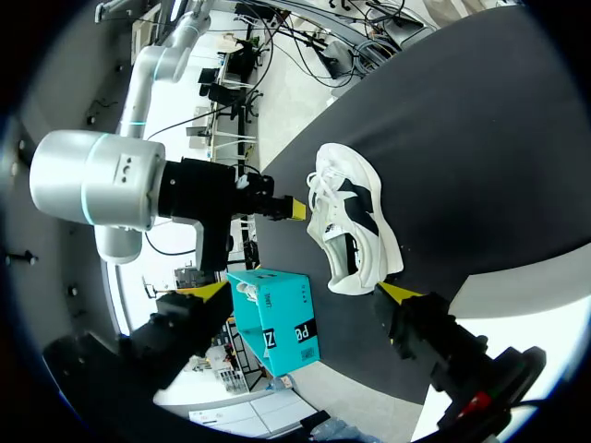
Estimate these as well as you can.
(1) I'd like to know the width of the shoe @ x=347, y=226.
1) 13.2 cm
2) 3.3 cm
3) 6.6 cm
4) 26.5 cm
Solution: 1) 13.2 cm
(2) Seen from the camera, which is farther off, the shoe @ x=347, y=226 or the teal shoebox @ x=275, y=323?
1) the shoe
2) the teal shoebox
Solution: 2) the teal shoebox
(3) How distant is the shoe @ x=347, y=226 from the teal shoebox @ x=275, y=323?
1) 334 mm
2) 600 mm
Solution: 1) 334 mm
